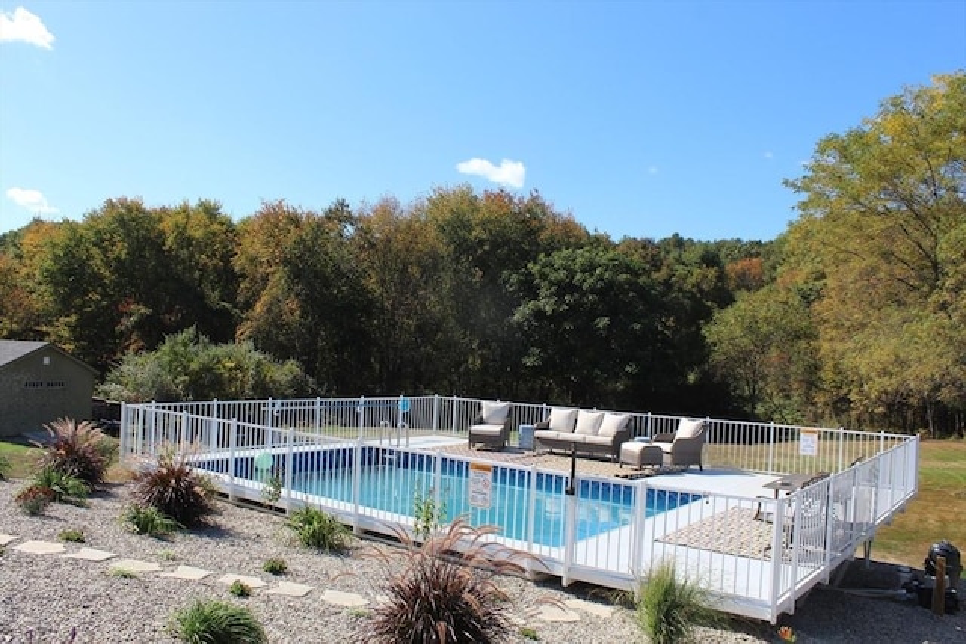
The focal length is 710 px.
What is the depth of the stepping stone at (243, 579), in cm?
553.5
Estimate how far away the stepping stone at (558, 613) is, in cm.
533.6
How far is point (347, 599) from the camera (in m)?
5.25
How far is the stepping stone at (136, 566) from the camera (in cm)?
567.2
